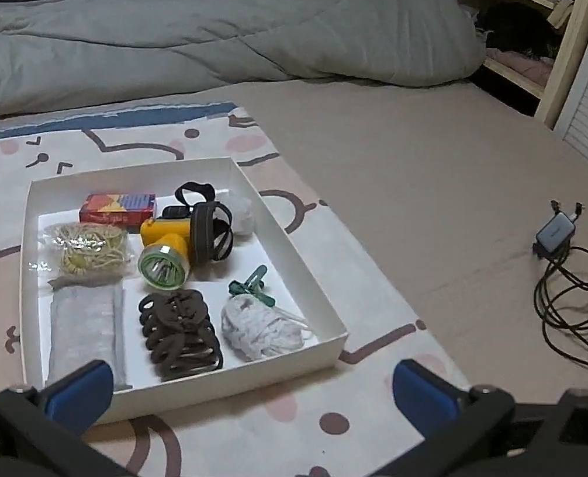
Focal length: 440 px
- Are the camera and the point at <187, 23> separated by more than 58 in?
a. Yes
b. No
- b.
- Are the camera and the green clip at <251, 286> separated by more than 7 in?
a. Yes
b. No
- a.
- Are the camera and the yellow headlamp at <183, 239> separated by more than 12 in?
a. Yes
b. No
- a.
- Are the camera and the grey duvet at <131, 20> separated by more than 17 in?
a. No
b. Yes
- b.
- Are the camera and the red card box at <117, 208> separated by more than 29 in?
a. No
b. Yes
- a.
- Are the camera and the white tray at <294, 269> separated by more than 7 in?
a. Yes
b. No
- a.
